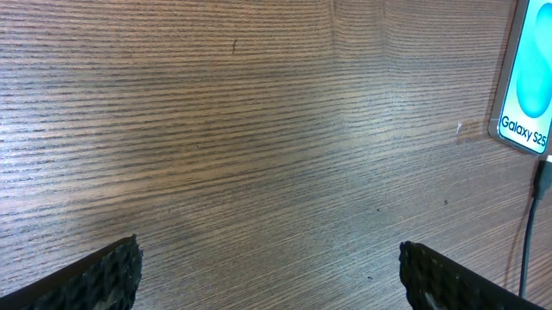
How deep is the phone relative to the fingertips, in the gripper's pointing direction, in cm? Leave out the unit.
14.0
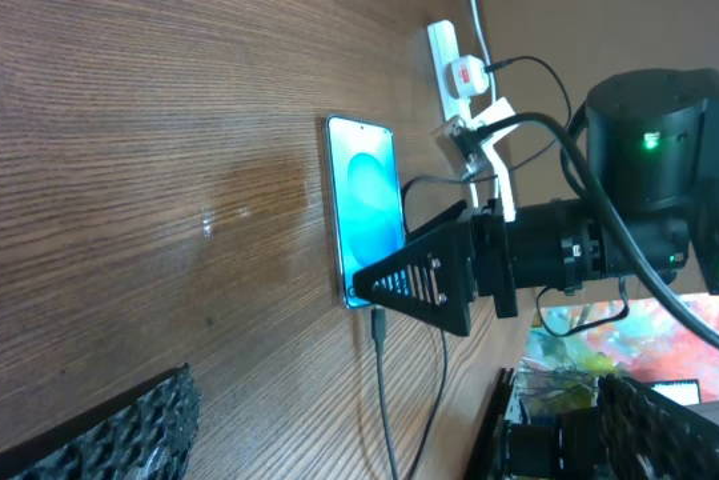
How deep is the phone seen at (360, 140) relative to the fingertips, in the gripper's pointing direction, in cm? Leave out the unit.
29.4
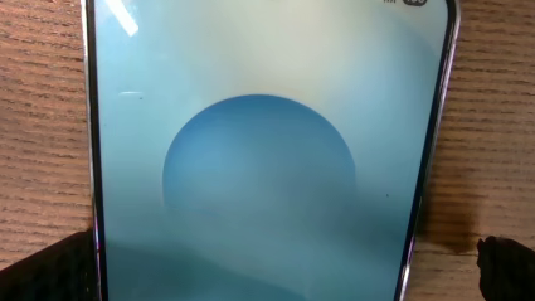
How deep is the phone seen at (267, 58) relative to the fingertips, in the gripper's pointing direction, in cm? Leave out the unit.
1.0
